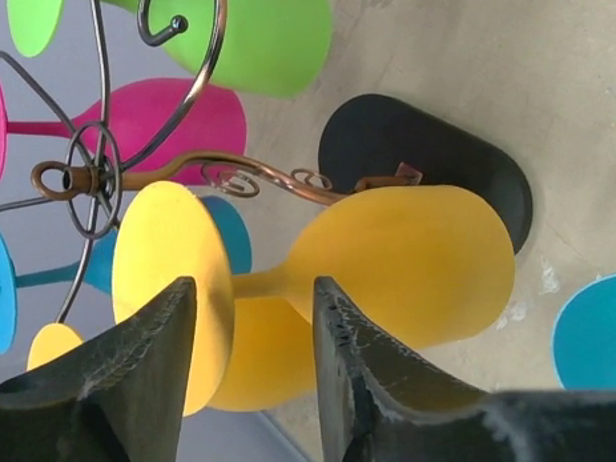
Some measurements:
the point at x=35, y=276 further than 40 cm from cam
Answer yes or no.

no

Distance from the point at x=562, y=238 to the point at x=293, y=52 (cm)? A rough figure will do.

25 cm

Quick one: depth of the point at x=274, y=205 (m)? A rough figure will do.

0.61 m

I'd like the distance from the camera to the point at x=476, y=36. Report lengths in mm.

435 mm

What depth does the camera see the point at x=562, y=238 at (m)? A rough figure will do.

0.41 m

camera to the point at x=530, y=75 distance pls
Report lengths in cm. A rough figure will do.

41 cm

